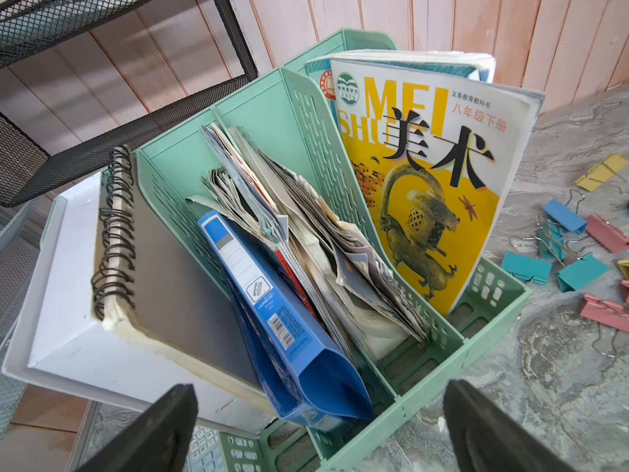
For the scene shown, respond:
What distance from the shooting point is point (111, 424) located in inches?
15.34

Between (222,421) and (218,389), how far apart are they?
56 millimetres

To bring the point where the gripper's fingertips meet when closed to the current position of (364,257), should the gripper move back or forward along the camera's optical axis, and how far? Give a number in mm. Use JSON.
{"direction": "forward", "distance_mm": 61}

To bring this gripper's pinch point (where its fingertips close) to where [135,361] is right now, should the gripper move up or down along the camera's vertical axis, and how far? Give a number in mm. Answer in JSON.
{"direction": "down", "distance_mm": 20}

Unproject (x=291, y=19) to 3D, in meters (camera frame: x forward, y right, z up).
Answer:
(0.375, -0.032, 0.282)

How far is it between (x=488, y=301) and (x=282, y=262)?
267mm

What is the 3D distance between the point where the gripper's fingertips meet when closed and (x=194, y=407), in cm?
4.6

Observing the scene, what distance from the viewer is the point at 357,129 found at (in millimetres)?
285

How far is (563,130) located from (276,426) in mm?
644

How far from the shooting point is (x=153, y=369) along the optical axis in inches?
6.83

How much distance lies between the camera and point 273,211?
0.492 ft

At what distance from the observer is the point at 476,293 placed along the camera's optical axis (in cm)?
32.1

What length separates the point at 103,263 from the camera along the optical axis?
13.1 cm

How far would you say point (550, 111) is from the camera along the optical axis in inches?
20.69

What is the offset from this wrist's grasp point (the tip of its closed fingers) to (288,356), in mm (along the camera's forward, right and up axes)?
(41, -15, -6)

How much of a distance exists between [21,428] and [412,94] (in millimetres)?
638

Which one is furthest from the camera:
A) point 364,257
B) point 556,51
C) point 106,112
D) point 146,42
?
point 556,51

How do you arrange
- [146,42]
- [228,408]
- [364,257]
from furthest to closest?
[146,42]
[228,408]
[364,257]

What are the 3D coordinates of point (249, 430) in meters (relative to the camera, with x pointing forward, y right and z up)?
(0.296, -0.073, -0.206)

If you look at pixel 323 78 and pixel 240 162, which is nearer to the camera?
pixel 240 162

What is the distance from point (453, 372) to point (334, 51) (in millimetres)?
341

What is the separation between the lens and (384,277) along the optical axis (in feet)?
0.57

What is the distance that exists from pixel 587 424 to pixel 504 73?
49.6 cm

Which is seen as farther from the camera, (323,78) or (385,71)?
(323,78)

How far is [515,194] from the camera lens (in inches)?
16.36

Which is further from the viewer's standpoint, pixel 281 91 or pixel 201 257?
pixel 281 91

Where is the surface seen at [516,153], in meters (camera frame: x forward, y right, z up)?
(0.176, 0.136, 0.052)
